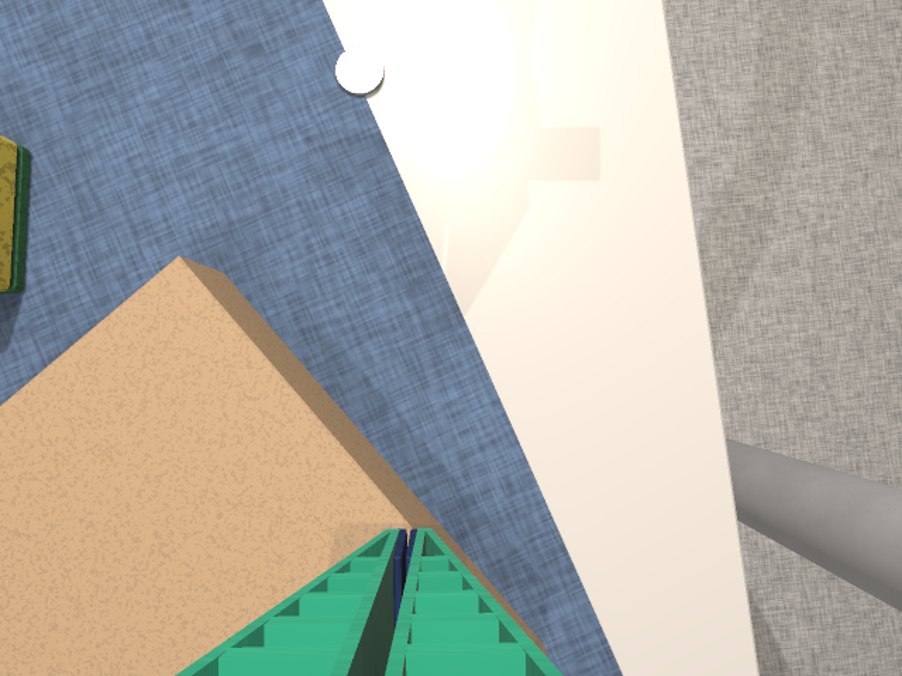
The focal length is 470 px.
[request] would 1 inch of forward travel leave the gripper short of the box at pixel <178, 486>
Answer yes or no.
[reply] yes
[request] What is the depth gap between the gripper fingertips and the coin, along the approach direction only? Say it as you would aloud.
[reply] four inches
[request] Looking at this photo, what's the depth of the surface at <509, 513>? Say it as you would aloud.
[reply] eight inches
[request] Am I to the right of the coin, meaning I should slide left? Answer yes or no.
[reply] yes
[request] how far is the box at pixel <178, 486> off the gripper centerline, left or right? Say it as you would aloud.
[reply] four inches left
[request] The coin - up or down from the gripper axis in the wrist image?
[reply] up
[request] Wrist camera view: which way, up or down, to aim the gripper at the surface at <85, 3>?
[reply] up
